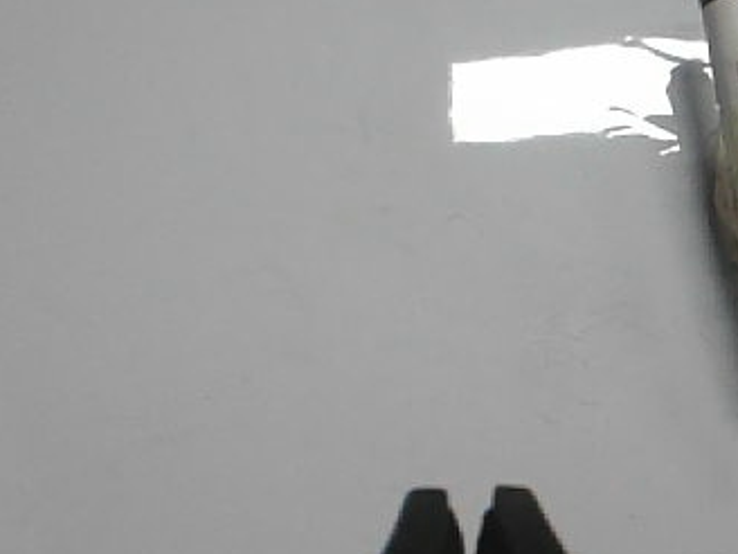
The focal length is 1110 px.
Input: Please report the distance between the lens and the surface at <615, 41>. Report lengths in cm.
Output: around 33.6 centimetres
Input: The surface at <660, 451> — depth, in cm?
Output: around 29.6 centimetres
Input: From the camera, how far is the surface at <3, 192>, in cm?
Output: around 32.8 centimetres
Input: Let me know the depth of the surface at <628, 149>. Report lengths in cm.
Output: around 32.4 centimetres
